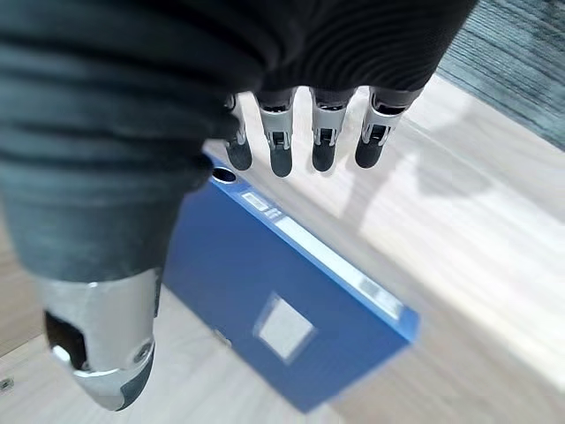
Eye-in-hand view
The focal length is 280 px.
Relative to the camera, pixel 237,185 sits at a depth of 11.9 in.
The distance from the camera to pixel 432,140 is 8.4 in.
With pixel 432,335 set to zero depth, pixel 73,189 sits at -9.3 in.
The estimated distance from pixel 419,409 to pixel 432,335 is 4.8 in.
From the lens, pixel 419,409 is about 13.1 in away.
